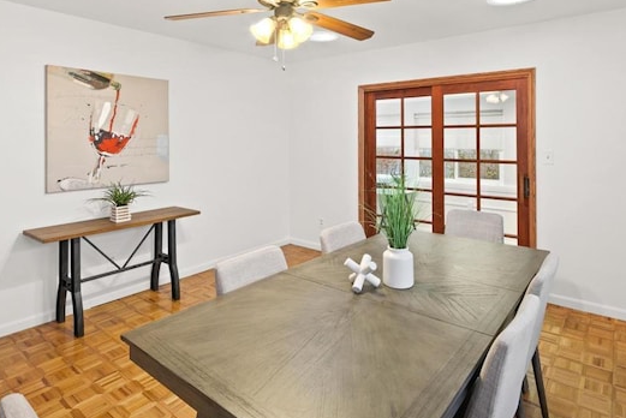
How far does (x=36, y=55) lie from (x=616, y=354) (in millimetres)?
4357

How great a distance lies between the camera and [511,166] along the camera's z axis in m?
3.40

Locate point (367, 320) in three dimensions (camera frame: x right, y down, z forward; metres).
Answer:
(0.19, 0.39, 1.41)

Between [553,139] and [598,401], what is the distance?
1.95m

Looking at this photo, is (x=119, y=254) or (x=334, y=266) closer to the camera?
(x=334, y=266)

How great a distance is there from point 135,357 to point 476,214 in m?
2.34

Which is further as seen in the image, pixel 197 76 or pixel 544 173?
pixel 197 76

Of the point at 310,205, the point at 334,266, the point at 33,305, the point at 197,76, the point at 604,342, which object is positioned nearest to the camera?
the point at 334,266

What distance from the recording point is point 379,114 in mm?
4254

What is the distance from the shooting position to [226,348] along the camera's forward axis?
1.24 metres

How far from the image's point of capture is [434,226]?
156 inches

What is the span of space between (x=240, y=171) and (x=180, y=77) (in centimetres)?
113

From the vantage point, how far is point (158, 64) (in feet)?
11.9

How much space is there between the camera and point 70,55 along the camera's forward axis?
3.10 meters

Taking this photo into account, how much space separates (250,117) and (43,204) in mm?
2156

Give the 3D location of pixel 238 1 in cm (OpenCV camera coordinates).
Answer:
(-49, -139, 270)

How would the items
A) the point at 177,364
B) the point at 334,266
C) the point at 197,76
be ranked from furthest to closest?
the point at 197,76, the point at 334,266, the point at 177,364

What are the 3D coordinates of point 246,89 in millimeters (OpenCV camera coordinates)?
(-713, -1303, 4403)

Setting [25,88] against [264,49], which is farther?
[264,49]

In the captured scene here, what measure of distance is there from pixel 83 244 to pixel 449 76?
3.43 metres

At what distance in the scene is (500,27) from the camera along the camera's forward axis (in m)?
3.22

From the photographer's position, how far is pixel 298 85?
15.8 feet

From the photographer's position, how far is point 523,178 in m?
3.33
